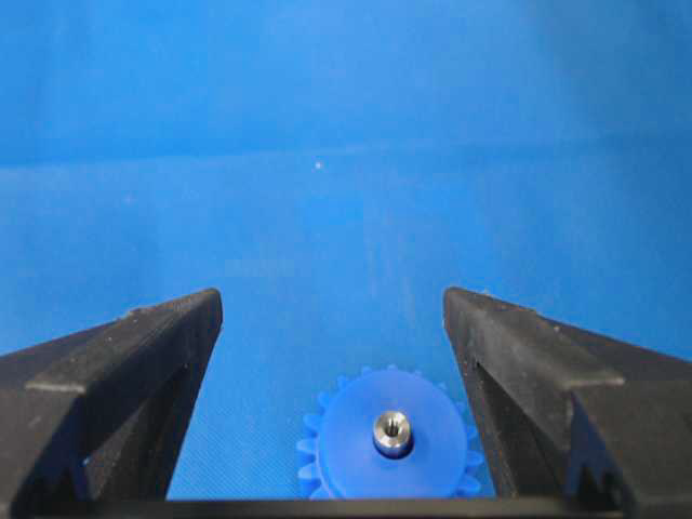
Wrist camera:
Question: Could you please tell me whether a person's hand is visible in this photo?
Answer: No, none is visible.

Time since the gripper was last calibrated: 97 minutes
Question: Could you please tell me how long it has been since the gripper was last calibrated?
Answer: 97 minutes

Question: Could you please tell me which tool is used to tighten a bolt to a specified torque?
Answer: A torque wrench

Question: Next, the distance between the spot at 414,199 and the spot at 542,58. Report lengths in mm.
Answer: 122

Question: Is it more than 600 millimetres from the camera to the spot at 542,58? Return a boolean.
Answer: false

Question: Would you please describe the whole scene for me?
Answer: Two dark gripper fingers reach in from the lower left and lower right over a blue surface. Between them, near the bottom, is a round blue toothed part like a gear, with a shiny metal piece at its centre. The rest of the surface is mostly bare, with a faint line or crease running across it.

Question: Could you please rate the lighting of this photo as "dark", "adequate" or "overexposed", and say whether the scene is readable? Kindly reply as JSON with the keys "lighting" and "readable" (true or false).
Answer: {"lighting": "adequate", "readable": true}

